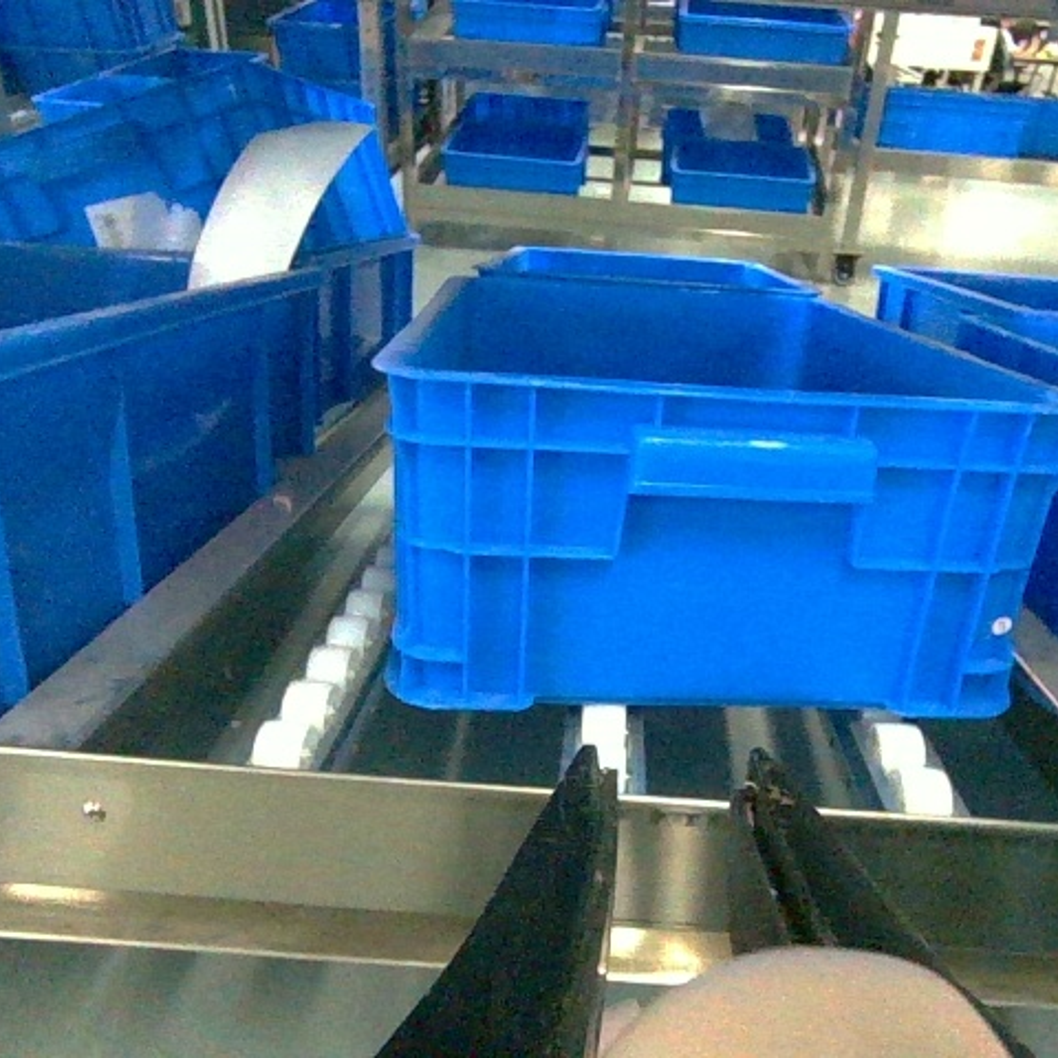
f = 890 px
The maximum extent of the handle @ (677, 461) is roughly 10 cm.
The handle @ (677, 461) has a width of 3 cm.
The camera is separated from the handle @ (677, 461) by 36 cm.
